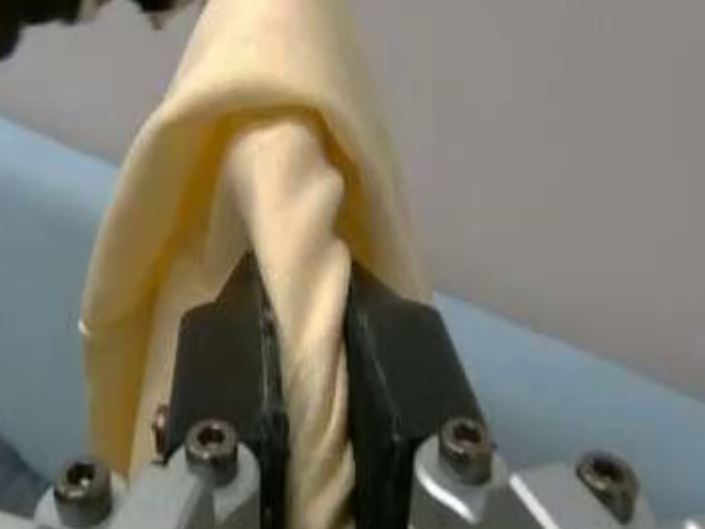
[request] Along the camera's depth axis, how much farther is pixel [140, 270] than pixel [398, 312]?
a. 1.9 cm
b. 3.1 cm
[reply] b. 3.1 cm
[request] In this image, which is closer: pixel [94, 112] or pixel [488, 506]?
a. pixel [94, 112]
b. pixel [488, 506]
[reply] b. pixel [488, 506]
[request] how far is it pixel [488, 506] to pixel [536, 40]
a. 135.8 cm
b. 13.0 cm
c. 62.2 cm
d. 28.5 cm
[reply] c. 62.2 cm
